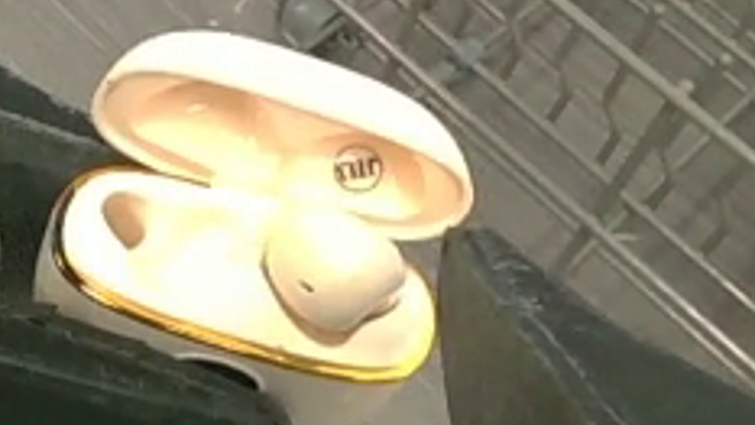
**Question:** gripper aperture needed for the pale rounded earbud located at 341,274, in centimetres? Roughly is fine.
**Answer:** 2 centimeters

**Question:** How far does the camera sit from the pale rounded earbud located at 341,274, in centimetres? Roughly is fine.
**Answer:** 16 centimeters

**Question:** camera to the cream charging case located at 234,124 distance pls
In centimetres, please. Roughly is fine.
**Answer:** 17 centimeters

